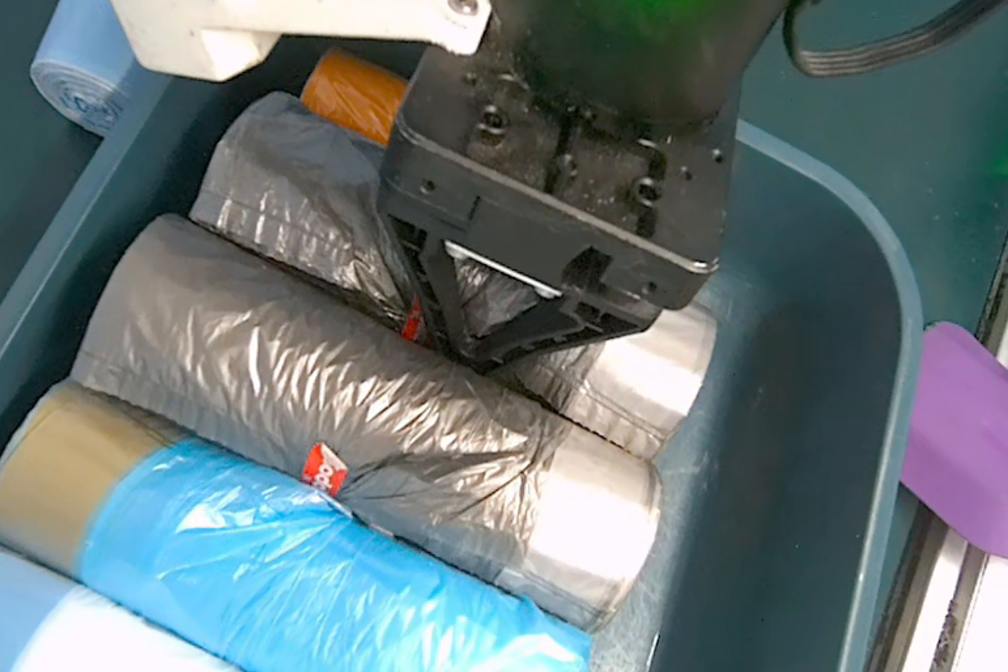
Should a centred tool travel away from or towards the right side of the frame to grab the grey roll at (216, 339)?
away from
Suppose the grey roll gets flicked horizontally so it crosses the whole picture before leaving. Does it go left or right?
right
